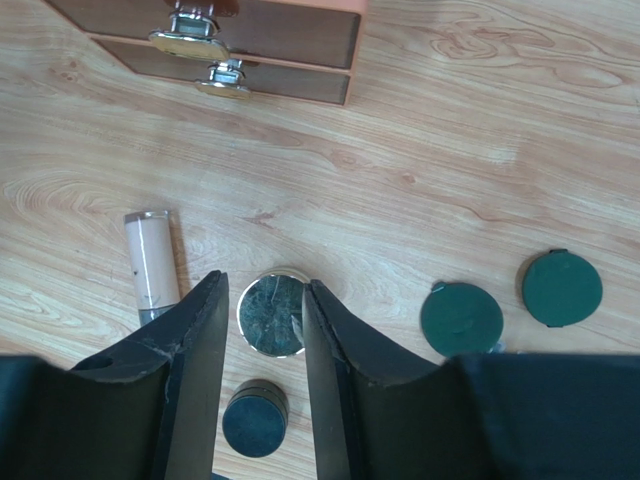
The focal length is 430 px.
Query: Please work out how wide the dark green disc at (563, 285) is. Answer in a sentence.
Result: It measures about 5.1 cm.
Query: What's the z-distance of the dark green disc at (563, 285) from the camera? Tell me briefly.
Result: Approximately 29.4 cm.
